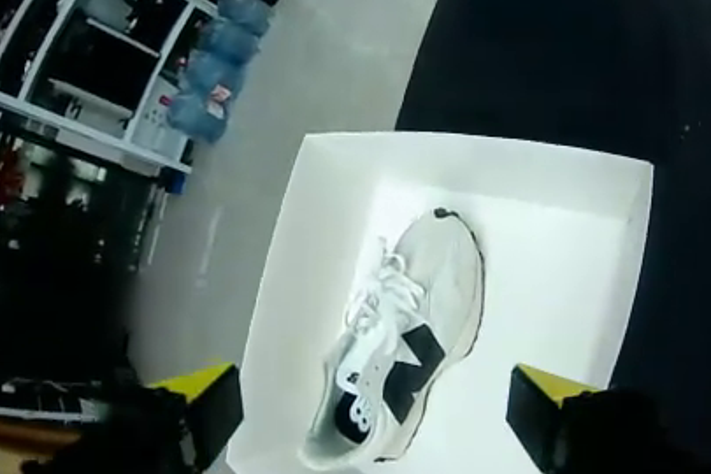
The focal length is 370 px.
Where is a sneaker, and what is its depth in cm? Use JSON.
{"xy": [415, 318], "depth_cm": 33.3}
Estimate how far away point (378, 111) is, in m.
1.54
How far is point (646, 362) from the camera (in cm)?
25.9
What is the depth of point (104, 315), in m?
2.68
